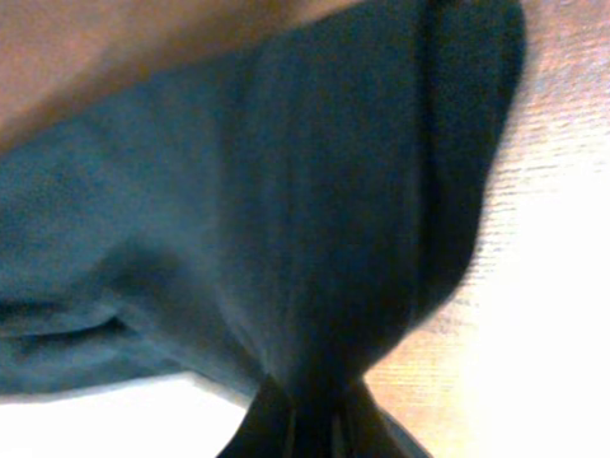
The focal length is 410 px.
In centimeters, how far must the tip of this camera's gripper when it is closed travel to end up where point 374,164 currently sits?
8.0

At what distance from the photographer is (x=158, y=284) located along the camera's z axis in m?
0.20

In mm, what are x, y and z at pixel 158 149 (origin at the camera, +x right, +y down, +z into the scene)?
(-60, -33, 170)

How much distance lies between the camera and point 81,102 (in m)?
0.17

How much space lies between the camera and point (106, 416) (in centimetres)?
27.0

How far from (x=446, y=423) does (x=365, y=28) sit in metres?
0.17

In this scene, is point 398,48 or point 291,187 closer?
point 398,48

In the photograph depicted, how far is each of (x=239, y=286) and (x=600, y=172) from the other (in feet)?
0.47

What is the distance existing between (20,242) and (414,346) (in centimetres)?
20.0

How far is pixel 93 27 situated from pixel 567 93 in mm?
170

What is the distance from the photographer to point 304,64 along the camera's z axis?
0.14 m

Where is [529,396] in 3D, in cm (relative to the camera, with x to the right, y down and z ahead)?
(9.6, 7.2, 17.4)

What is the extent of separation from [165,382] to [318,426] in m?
0.20

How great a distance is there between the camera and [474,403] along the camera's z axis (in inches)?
7.22

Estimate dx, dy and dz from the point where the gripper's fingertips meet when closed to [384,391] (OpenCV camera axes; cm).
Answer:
(3.6, 4.2, 10.0)

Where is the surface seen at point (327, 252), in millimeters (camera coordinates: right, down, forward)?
(9, 9, 159)

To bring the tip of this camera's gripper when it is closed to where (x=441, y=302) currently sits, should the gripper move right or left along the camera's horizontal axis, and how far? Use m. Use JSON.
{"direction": "right", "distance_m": 0.054}

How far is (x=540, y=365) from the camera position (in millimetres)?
166

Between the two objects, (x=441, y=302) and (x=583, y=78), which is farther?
(x=441, y=302)

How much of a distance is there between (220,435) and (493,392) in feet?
0.51

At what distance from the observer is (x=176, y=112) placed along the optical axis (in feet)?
0.53

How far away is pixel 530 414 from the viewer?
0.582 ft

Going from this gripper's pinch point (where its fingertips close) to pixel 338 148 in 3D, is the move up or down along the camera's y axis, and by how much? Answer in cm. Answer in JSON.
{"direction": "up", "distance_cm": 6.3}

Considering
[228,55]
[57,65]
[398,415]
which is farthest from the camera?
[398,415]

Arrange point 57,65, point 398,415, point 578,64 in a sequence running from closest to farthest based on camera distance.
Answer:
point 578,64 → point 57,65 → point 398,415

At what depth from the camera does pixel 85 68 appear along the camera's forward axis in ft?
0.55

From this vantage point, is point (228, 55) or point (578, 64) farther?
point (228, 55)
